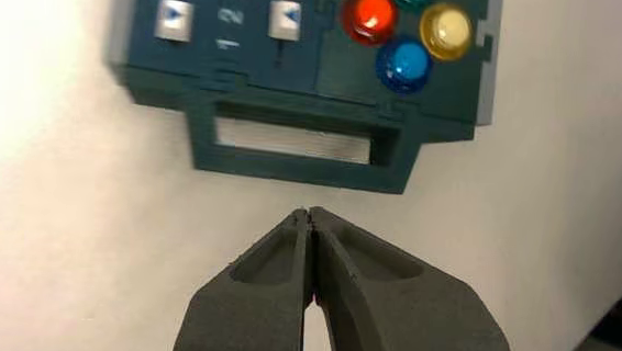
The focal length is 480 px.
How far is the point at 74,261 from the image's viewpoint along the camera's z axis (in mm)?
304

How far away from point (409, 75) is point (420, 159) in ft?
0.402

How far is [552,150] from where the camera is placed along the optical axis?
402 millimetres

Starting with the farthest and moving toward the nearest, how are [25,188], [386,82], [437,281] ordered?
[25,188]
[386,82]
[437,281]

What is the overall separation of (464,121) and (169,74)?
0.168 metres

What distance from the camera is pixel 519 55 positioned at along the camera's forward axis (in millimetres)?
390

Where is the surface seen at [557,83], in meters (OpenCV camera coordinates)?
(0.203, -0.076, 0.401)

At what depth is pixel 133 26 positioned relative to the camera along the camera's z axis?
0.224 m

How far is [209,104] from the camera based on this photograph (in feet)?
0.779

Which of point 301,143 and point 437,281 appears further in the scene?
point 301,143

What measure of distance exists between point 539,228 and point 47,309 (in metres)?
0.371

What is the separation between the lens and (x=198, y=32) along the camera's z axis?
23.3cm

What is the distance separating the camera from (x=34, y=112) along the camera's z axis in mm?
291

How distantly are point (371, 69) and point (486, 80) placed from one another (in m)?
0.074

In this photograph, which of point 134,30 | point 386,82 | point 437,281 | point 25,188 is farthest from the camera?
point 25,188

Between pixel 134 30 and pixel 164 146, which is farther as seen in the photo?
pixel 164 146

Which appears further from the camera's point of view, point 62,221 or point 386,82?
point 62,221

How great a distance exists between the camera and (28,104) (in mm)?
290

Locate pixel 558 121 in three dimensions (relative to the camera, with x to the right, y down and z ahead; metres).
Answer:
(0.203, -0.046, 0.403)

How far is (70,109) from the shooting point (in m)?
0.297

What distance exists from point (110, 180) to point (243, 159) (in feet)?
0.376

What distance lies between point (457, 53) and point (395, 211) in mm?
136

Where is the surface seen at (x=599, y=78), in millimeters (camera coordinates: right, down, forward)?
(243, -83, 412)
